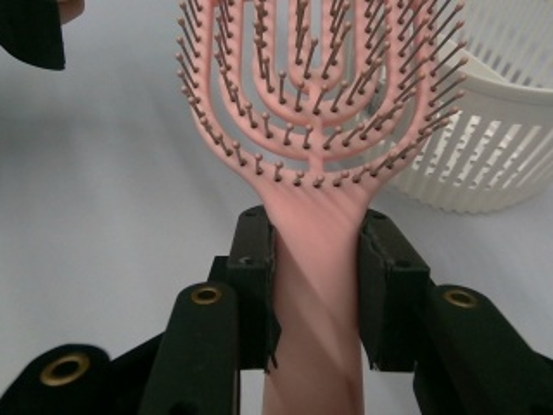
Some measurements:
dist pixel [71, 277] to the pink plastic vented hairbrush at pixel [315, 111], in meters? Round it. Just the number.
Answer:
0.20
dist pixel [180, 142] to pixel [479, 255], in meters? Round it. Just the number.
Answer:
0.21
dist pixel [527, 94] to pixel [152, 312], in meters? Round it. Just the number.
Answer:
0.20
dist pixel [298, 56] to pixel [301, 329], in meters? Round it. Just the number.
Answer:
0.06
